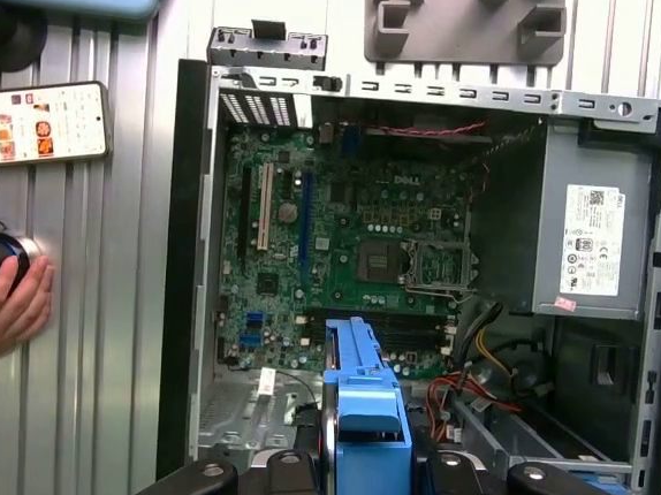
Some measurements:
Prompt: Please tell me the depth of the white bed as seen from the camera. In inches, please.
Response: can't see any white bed

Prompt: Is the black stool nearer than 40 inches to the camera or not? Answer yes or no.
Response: not in frame

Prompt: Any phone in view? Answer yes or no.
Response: yes

